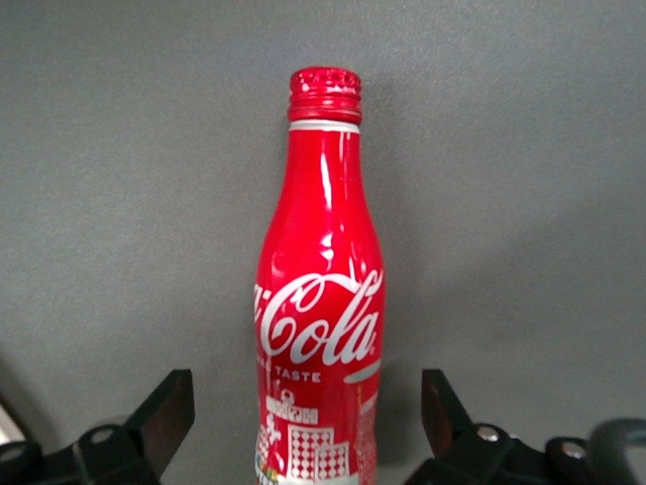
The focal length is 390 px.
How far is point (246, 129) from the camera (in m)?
0.173
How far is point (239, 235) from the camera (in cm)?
18.0
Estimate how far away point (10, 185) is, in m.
0.179
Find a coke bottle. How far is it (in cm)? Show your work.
Position in the image: (320, 303)
Endpoints: (256, 275), (384, 275)
Size in pixels = 384 − 256 = 128 px
Real size ≈ 4.7 cm
Depth = focal length × real size ÷ size in pixels = 390 × 4.7 ÷ 128 = 14.3 cm
